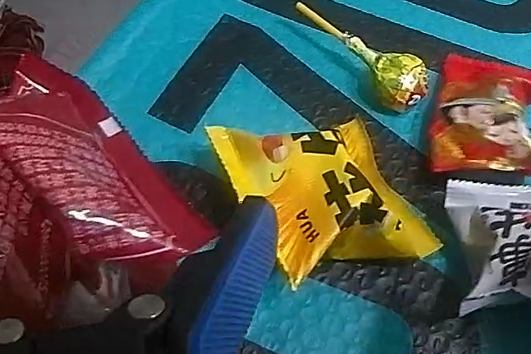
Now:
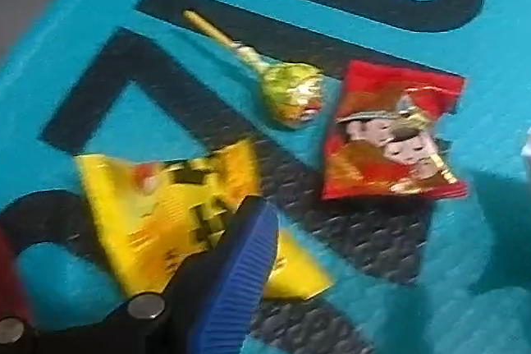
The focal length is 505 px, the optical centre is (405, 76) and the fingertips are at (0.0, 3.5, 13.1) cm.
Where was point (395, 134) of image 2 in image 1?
[494, 118]
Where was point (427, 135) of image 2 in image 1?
[521, 121]
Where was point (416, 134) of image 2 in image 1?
[512, 119]
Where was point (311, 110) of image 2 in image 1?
[417, 95]
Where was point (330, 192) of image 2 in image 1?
[438, 166]
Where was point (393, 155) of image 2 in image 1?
[492, 137]
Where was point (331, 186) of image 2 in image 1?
[439, 161]
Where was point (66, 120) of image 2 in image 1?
[175, 98]
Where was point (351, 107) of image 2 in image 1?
[451, 94]
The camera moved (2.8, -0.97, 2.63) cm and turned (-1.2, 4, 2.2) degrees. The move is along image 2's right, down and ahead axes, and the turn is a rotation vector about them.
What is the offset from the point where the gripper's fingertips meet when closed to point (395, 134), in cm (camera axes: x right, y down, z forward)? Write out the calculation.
In image 1: (494, 118)
Lens distortion: small
Corrected for the turn = (494, 118) rotated by (1.2, -4, -2.2) degrees = (459, 104)
Disparity in x = 459 - 395 = 64 px
Pixels from centre = 459 - 405 = 54 px
Depth = (focal length · move right - pixels from centre · move ahead) / disparity = (505 · 2.8 - 54 · 2.63) / 64 = (1414 - 142.02) / 64 = 1271.98 / 64 = 19.9 cm
Right of the camera = (x - centre x) · depth / focal length = (395 - 405) · 19.9 / 505 = -0.4 cm
Down from the camera = (y - centre y) · depth / focal length = (134 - 76) · 19.9 / 505 = 2.3 cm
Offset = (right, down, depth) - fingertips = (-0.4, 2.3, 19.9) - (0.0, 3.5, 13.1) = (-0.4, -1.2, 6.8) cm
Would the fingertips close on that exact spot? no
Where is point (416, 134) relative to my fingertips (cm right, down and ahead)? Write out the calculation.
In image 1: (512, 119)
Lens distortion: small
Corrected for the turn = (512, 119) rotated by (1.2, -4, -2.2) degrees = (477, 104)
Disparity in x = 477 - 416 = 61 px
Pixels from centre = 477 - 405 = 72 px
Depth = (focal length · move right - pixels from centre · move ahead) / disparity = (505 · 2.8 - 72 · 2.63) / 61 = (1414 - 189.36) / 61 = 1224.64 / 61 = 20.1 cm
Right of the camera = (x - centre x) · depth / focal length = (416 - 405) · 20.1 / 505 = 0.4 cm
Down from the camera = (y - centre y) · depth / focal length = (134 - 76) · 20.1 / 505 = 2.3 cm
Offset = (right, down, depth) - fingertips = (0.4, 2.3, 20.1) - (0.0, 3.5, 13.1) = (0.4, -1.2, 7.0) cm
Would the fingertips close on that exact spot? no
